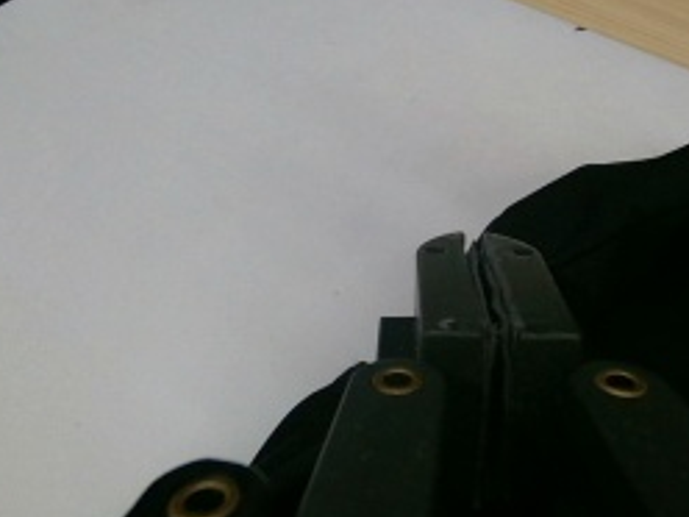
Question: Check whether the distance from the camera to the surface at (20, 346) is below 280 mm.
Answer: Yes.

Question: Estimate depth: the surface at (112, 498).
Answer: 144 mm.

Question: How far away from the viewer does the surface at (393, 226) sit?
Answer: 170 mm.

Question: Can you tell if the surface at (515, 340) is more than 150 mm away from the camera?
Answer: No.

